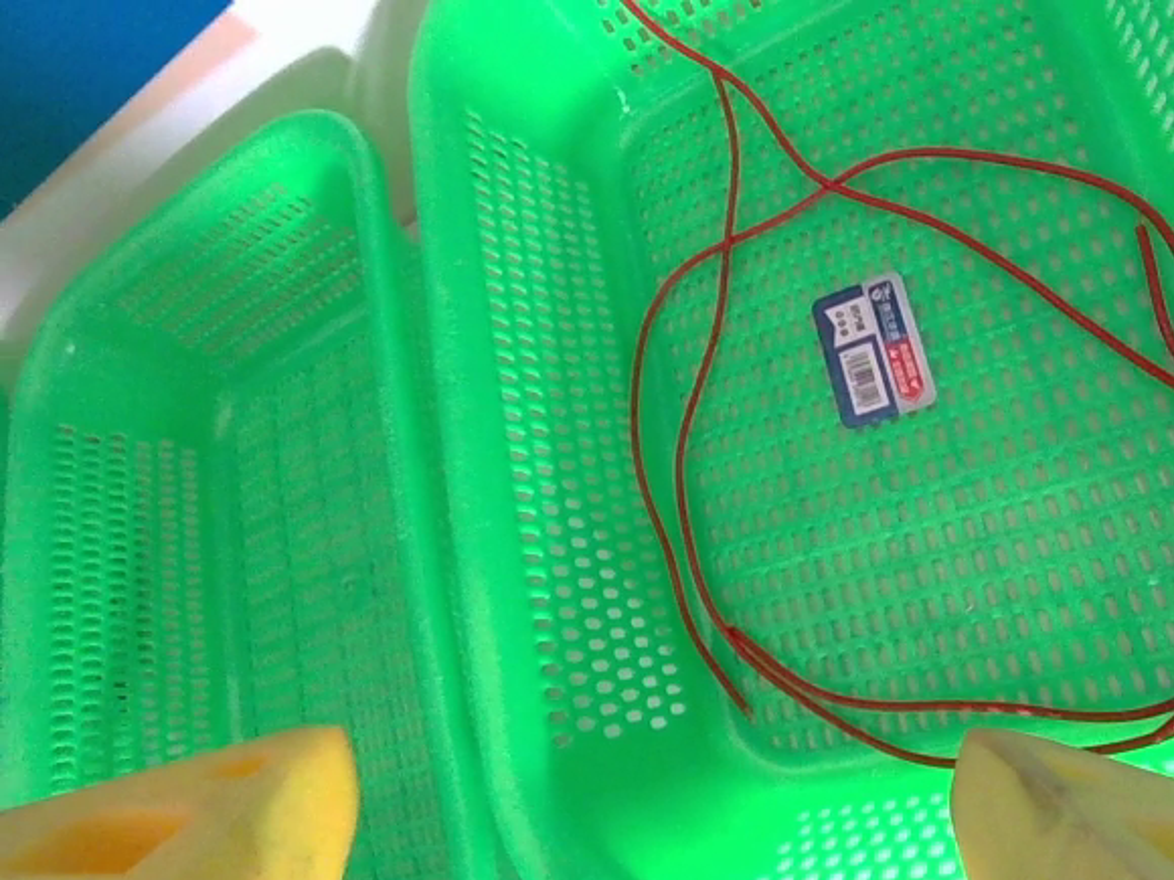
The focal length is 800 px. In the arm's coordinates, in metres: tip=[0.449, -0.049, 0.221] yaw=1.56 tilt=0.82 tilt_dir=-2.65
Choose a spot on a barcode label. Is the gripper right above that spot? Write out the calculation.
Barcode label: at (875, 350)
Spot straight below the gripper: (920, 709)
Gap right in the picture ≈ -0.007 m
Gap up in the picture ≈ 0.128 m
Picture right, in the arm's axes = (cos(yaw), sin(yaw)) = (cos(1.56), sin(1.56)) = (0.011, 1.000)
Picture up, in the arm's axes = (-sin(yaw), cos(yaw)) = (-1.000, 0.011)
Move = gap right * picture right + gap up * picture up = -0.007 * (0.011, 1.000) + 0.128 * (-1.000, 0.011) = (-0.128, -0.006) m
Target = tip + move = (0.449, -0.049) + (-0.128, -0.006) = (0.321, -0.055) m
Length of the move = sqrt((-0.128)^2 + (-0.006)^2) = 0.128 m
Lined up (within 0.02 m)? 0.128 >= 0.02, so no
